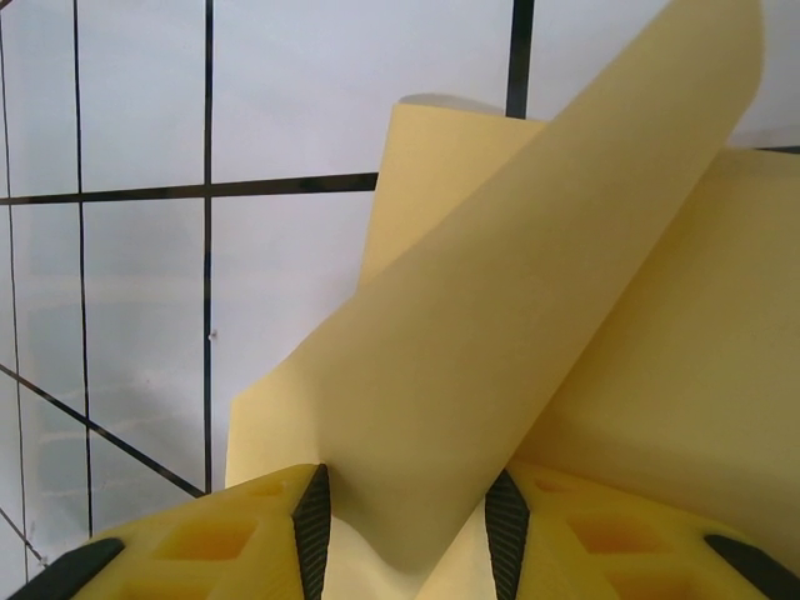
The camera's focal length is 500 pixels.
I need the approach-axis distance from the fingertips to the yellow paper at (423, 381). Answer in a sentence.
Along where the gripper points, the separation between its tips and the yellow paper at (423, 381) is 0.3 inches.
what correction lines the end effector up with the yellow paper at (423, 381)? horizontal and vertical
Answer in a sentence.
The sideways and vertical offset from the gripper's axis to the yellow paper at (423, 381) is 0.1 inches to the right and 0.7 inches up.
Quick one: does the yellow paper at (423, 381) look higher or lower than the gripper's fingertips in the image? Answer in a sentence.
In the image, the yellow paper at (423, 381) appears higher than the gripper's fingertips.
